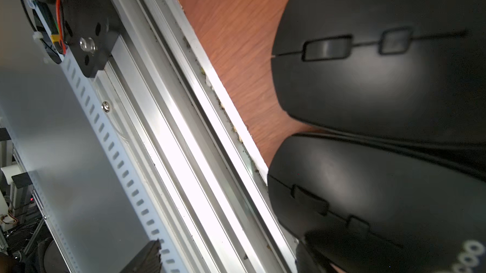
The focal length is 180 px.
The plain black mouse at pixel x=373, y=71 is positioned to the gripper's right.
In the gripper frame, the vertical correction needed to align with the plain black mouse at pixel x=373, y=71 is 8 centimetres up.
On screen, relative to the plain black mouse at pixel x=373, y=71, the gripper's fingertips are lower.
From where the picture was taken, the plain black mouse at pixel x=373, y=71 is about 6 centimetres away.
